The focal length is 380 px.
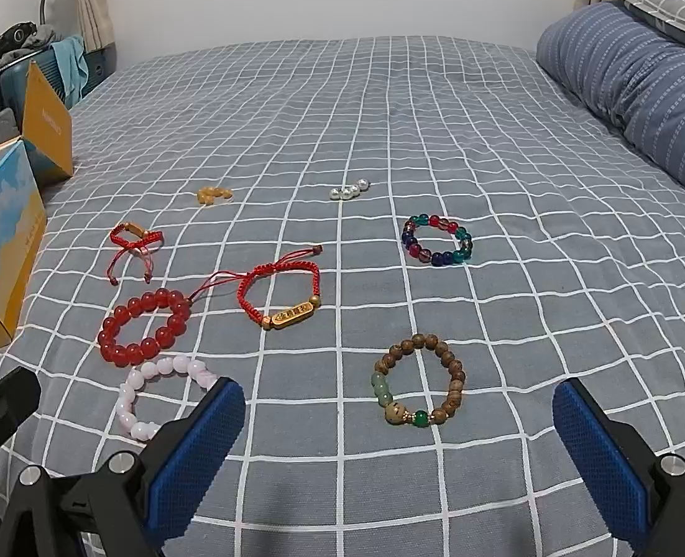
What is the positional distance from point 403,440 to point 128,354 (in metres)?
0.190

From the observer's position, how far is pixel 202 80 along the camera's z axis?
0.893m

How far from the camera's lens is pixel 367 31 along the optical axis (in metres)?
1.034

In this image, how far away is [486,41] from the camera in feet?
3.300

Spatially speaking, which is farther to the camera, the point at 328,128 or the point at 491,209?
the point at 328,128

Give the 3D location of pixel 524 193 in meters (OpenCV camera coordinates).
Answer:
(0.192, -0.092, 0.368)

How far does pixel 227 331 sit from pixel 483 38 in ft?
3.990

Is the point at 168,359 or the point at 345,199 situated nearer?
the point at 168,359

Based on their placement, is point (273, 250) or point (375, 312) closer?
point (375, 312)

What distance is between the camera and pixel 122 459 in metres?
0.070

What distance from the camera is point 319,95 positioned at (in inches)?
28.17

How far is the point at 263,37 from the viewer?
3.494 feet

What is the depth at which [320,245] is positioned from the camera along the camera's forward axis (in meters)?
0.306

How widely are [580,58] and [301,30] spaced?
0.841 meters

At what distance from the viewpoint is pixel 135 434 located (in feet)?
0.595

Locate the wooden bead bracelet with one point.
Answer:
(421, 390)

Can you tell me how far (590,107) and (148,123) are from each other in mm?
978

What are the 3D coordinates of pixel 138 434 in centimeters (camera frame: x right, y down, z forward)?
(-11.8, 8.6, 18.1)
